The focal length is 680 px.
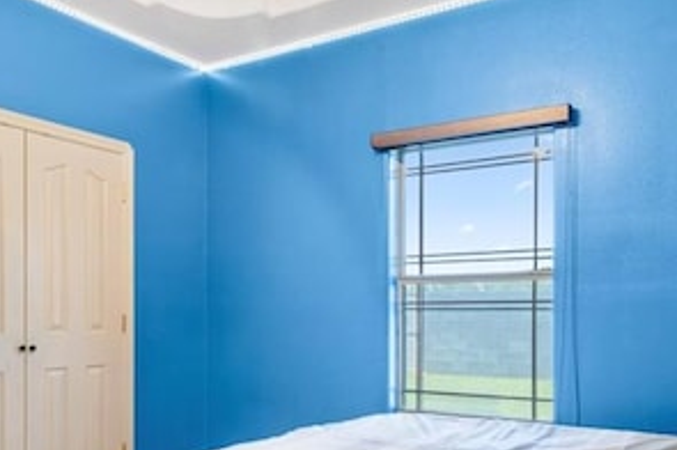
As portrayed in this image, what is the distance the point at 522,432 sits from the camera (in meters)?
2.70

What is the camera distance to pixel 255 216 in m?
4.29

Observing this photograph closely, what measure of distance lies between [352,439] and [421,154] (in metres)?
1.88

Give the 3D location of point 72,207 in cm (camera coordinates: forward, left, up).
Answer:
(363, 144, 8)

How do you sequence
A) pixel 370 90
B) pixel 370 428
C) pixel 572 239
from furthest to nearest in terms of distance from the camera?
pixel 370 90 → pixel 572 239 → pixel 370 428

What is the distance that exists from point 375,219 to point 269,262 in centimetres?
76

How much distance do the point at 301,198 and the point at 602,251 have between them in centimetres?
173

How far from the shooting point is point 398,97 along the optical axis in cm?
388

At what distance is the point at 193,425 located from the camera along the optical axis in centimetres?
426

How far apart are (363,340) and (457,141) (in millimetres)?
1203

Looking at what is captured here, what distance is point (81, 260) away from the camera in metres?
3.65

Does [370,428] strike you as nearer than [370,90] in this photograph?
Yes

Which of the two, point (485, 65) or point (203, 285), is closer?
point (485, 65)

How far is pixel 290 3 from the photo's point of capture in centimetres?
387

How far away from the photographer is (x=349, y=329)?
3.87m

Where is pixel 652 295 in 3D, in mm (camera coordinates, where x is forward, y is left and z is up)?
(3101, -1413, -327)

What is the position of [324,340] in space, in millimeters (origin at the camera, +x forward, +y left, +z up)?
(3940, 85, -691)

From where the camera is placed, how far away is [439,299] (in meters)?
3.73

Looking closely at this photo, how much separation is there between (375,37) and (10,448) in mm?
2943

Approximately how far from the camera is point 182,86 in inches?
175

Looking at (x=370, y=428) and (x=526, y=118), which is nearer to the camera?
(x=370, y=428)

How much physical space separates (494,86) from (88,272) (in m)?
2.37

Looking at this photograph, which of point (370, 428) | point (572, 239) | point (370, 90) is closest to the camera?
point (370, 428)
